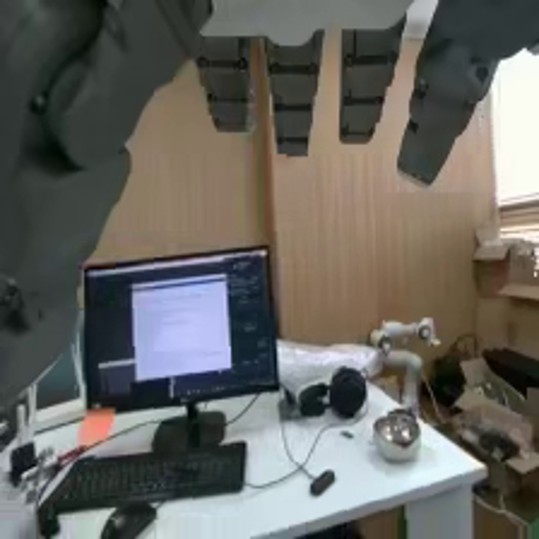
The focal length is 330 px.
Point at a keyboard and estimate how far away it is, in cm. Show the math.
Pixel: (114, 482)
Endpoints: (59, 487), (243, 466)
Size in the image = sqrt((243 - 59)**2 + (487 - 466)**2) = 185 px
Real size ~ 41.8 cm
Depth = focal length * real size / size in the image = 330 * 41.8 / 185 = 74.6 cm
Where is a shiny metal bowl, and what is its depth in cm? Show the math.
Pixel: (398, 434)
Endpoints: (374, 435), (419, 435)
Size in the image = 419 - 374 = 45 px
Real size ~ 10.6 cm
Depth = focal length * real size / size in the image = 330 * 10.6 / 45 = 77.7 cm
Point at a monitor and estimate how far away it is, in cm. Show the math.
Pixel: (198, 328)
Endpoints: (84, 350), (276, 330)
Size in the image = sqrt((276 - 84)**2 + (350 - 330)**2) = 193 px
Real size ~ 53.7 cm
Depth = focal length * real size / size in the image = 330 * 53.7 / 193 = 91.8 cm
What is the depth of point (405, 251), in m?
2.876
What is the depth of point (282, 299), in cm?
251.2
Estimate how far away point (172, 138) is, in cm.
256.9
